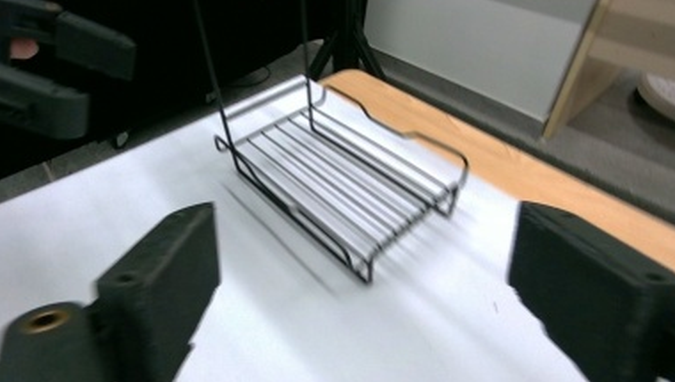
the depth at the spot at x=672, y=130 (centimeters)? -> 144.7
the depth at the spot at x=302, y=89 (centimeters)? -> 53.4
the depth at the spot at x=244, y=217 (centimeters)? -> 36.5
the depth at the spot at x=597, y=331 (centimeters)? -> 7.3
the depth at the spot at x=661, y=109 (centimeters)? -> 141.5
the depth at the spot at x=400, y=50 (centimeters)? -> 171.4
